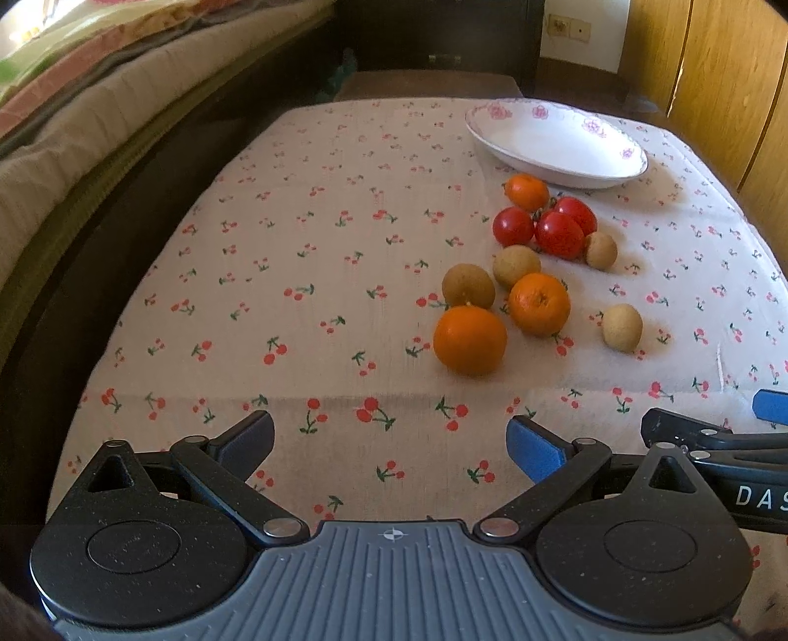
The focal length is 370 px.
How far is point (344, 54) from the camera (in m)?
0.778
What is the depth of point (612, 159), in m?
0.300
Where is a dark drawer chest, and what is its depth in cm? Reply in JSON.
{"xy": [493, 36], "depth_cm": 74.7}
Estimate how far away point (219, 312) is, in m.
0.211
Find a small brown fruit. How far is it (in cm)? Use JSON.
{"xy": [466, 283], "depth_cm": 19.1}
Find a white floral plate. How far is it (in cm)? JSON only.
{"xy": [565, 145], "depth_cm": 32.5}
